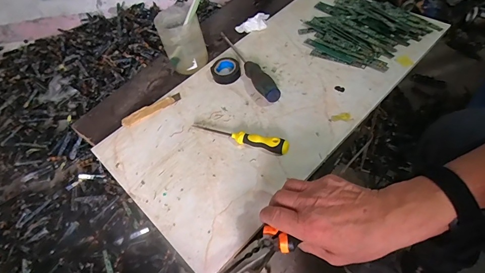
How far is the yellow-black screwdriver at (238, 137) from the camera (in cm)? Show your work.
Opposite edges: (193, 124), (287, 151)
Actual span parallel to the image plane ≈ 14.8 cm
Apparent span = √((287 - 193)² + (151 - 124)²) = 98 px
Focal length ≈ 310 px
Distance from the camera = focal length × actual span / apparent span = 310 × 14.8 / 98 = 46.8 cm
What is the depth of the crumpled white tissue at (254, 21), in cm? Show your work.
Opposite edges: (237, 32), (269, 14)
Actual span parallel to the image plane ≈ 7.5 cm
Apparent span = √((269 - 237)² + (32 - 14)²) = 37 px
Distance from the camera = focal length × actual span / apparent span = 310 × 7.5 / 37 = 62.8 cm
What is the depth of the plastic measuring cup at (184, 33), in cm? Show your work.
Opposite edges: (178, 2), (189, 74)
Actual span parallel to the image plane ≈ 13.5 cm
Apparent span = √((189 - 178)² + (74 - 2)²) = 73 px
Distance from the camera = focal length × actual span / apparent span = 310 × 13.5 / 73 = 57.3 cm
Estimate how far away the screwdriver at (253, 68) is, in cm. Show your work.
Opposite edges: (221, 32), (277, 100)
Actual span parallel to the image plane ≈ 16.3 cm
Apparent span = √((277 - 221)² + (100 - 32)²) = 88 px
Distance from the camera = focal length × actual span / apparent span = 310 × 16.3 / 88 = 57.4 cm
